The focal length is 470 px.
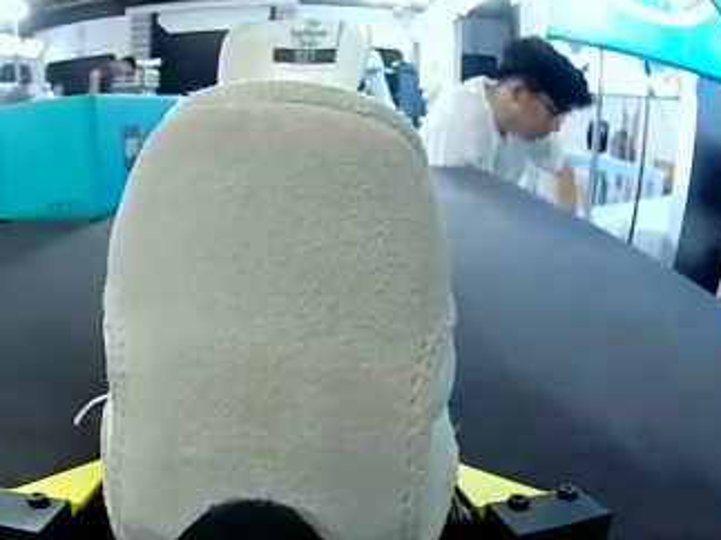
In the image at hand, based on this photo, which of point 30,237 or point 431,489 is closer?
point 431,489

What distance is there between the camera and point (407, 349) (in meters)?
0.07

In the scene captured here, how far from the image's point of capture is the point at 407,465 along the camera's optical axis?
0.07 m

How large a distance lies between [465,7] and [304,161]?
5828 mm

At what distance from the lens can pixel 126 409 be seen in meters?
0.07

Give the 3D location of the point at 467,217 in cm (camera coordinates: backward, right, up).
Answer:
(-58.1, 13.5, 6.5)

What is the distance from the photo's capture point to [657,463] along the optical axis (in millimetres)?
166

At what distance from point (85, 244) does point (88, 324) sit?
6.80 inches

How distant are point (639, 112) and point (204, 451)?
3863 millimetres

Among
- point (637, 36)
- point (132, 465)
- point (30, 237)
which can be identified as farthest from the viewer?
point (637, 36)

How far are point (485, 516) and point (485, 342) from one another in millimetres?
193

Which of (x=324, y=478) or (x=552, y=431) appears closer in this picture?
(x=324, y=478)

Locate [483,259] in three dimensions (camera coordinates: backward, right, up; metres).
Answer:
(-0.420, 0.112, 0.009)

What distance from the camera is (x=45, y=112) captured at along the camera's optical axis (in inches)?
15.95

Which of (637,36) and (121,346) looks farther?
(637,36)

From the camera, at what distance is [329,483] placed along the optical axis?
0.219 ft

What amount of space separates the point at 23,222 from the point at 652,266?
0.72 m

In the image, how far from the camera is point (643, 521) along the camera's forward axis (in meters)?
0.14

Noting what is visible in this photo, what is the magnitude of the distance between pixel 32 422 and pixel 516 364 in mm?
237

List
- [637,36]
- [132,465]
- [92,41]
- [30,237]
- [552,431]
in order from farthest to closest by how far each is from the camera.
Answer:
[92,41] → [637,36] → [30,237] → [552,431] → [132,465]

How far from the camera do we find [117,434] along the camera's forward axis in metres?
0.07

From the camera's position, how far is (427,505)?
7.2 centimetres

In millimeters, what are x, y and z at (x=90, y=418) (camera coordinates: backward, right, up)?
(-163, -109, -61)
